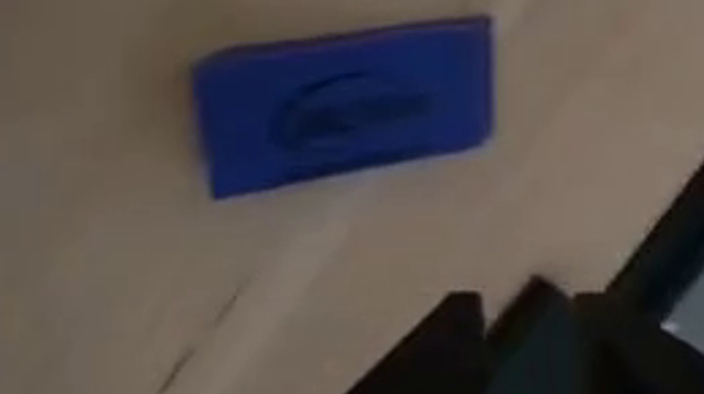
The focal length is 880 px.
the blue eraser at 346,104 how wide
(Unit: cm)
Approx. 2.2 centimetres
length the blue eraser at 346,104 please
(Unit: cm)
Approx. 4.8 centimetres
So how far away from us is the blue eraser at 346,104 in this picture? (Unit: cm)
Approx. 13.6 centimetres
